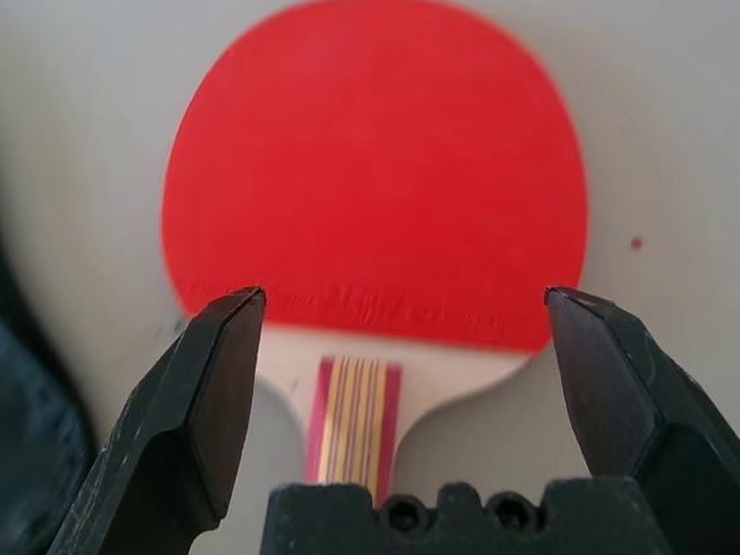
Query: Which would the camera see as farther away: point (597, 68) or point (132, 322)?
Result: point (597, 68)
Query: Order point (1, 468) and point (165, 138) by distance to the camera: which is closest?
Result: point (1, 468)
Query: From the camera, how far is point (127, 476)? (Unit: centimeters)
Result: 6.5
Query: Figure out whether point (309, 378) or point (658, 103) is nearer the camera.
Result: point (309, 378)
